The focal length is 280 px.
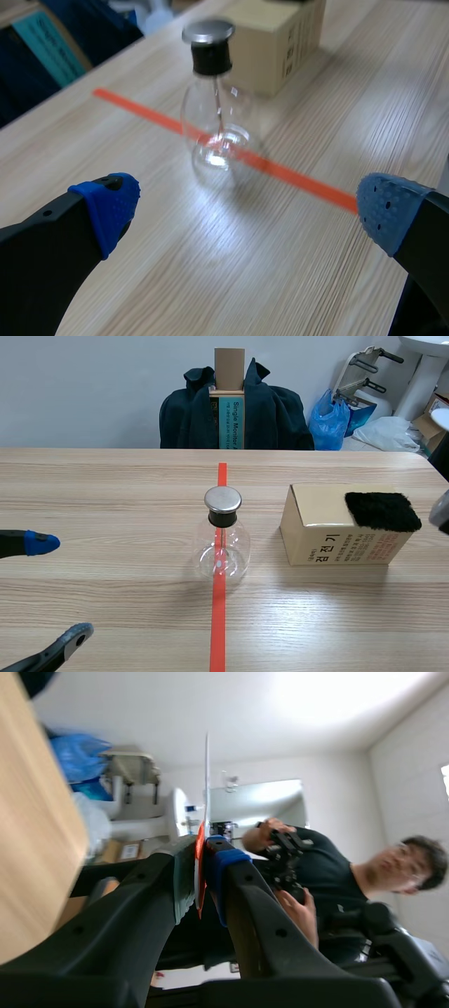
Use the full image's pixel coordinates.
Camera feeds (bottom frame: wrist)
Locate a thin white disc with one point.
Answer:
(206, 777)

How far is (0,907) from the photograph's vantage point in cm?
30.0

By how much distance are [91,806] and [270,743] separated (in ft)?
4.685

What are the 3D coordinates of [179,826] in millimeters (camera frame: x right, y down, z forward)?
(-386, -93, 2143)

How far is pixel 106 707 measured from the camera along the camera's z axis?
1.502 meters

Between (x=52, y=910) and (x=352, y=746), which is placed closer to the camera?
(x=52, y=910)

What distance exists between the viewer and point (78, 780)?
1.732 m

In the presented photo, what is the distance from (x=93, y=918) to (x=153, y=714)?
1767mm

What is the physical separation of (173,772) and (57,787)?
2090 millimetres

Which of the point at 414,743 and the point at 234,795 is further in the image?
the point at 234,795

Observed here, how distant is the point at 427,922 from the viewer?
80.42 inches

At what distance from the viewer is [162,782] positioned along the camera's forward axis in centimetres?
247.4

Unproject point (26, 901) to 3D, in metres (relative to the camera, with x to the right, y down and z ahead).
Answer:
(-0.254, 0.080, 0.341)

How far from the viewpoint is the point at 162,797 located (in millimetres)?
2456

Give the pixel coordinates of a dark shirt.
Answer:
(337,882)

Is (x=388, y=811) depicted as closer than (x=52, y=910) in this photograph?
No

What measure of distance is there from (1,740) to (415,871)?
1.017m

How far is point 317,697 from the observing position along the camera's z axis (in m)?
1.614

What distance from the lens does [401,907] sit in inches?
91.29
